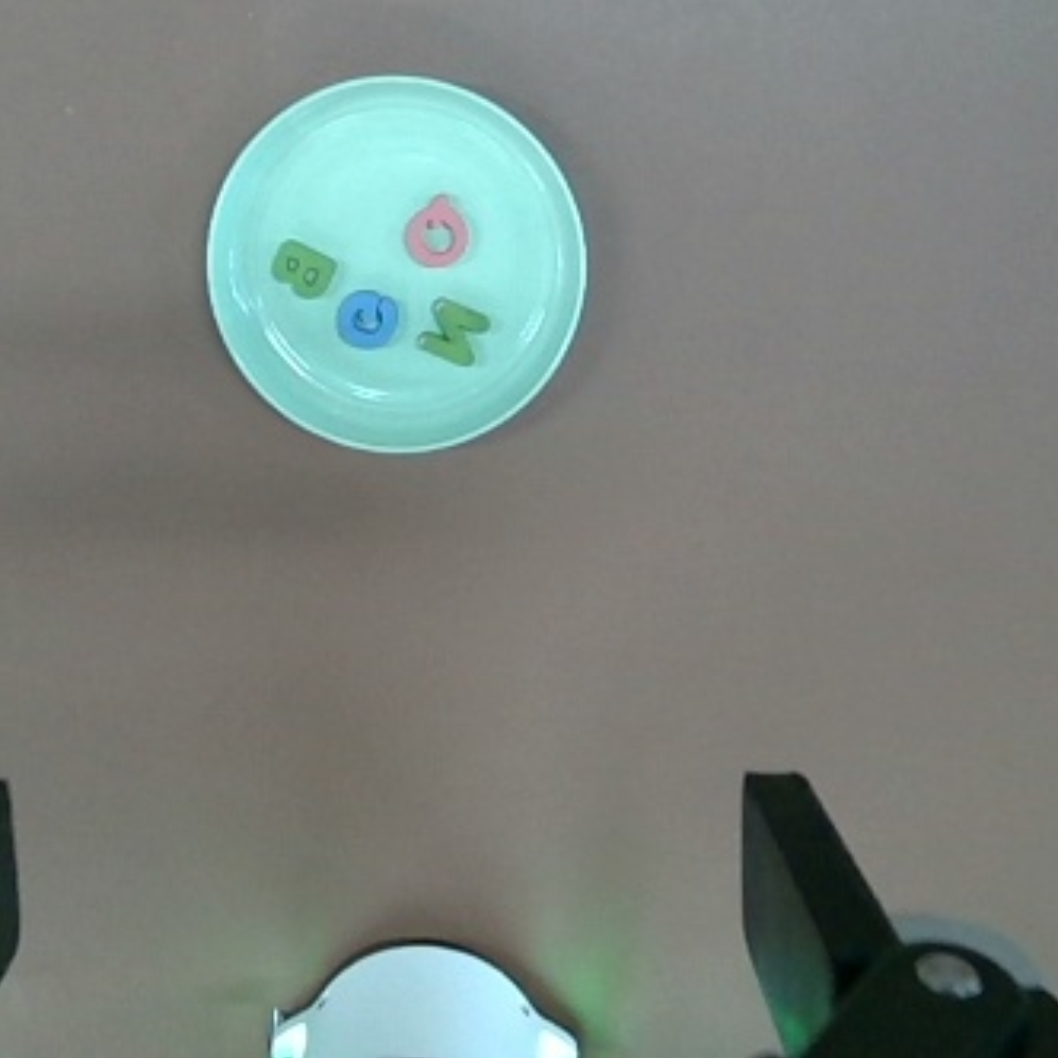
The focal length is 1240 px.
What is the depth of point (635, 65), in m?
0.643
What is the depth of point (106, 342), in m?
0.682
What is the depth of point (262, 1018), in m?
0.764
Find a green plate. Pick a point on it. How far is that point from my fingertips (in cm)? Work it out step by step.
Where the fingertips would meet: at (378, 798), depth ≈ 16.4 cm
Green plate: at (399, 246), depth ≈ 66.3 cm
Ahead = object depth − fingertip depth = 66.3 − 16.4 = 49.9 cm
Right of the fingertips ≈ -2.1 cm
Down from the fingertips ≈ -11.5 cm
Distance = √(ahead² + right² + down²) = √(49.9² + (-2.1)² + (-11.5)²) = 51.3 cm
